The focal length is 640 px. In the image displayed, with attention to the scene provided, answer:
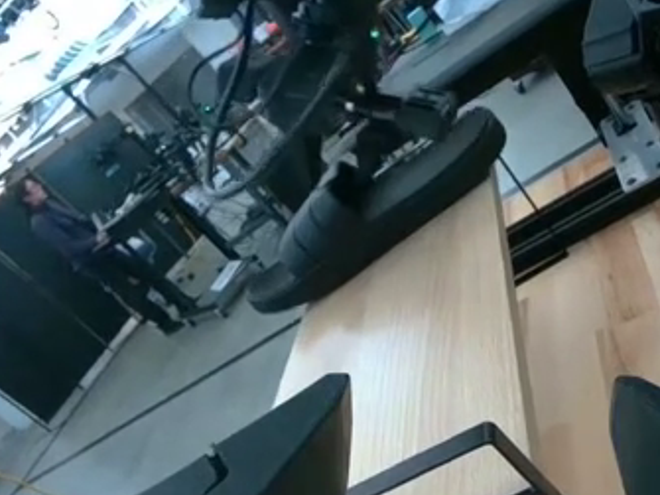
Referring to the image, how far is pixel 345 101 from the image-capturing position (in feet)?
1.531

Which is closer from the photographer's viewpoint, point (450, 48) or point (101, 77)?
point (450, 48)

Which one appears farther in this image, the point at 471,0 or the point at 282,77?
the point at 471,0

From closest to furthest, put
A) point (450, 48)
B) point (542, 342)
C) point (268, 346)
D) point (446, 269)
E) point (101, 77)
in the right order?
point (446, 269) → point (542, 342) → point (450, 48) → point (268, 346) → point (101, 77)

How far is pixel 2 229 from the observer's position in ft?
17.451

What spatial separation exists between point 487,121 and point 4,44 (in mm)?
5135

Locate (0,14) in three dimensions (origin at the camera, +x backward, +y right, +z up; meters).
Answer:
(-4.818, -2.204, 1.571)

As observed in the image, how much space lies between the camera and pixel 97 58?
499.5 centimetres

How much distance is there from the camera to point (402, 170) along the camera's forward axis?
55.8cm

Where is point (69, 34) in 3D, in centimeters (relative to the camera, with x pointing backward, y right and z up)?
(-496.5, -181.9, 150.5)

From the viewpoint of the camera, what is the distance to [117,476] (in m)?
3.609

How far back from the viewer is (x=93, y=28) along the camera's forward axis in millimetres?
4966

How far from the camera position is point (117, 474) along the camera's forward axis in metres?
3.636

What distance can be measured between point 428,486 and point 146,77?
5.006 metres

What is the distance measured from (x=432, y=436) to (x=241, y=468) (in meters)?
0.243

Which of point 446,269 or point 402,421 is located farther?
point 446,269

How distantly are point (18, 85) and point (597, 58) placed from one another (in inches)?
202.44

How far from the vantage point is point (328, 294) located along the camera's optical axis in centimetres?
55.3

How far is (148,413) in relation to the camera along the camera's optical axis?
4091 mm

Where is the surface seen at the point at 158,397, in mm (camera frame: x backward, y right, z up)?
(-4102, -1044, -937)

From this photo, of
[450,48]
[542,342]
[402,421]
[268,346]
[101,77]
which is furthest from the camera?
[101,77]

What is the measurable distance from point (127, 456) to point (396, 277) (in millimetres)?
3657

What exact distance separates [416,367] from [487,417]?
0.083 metres
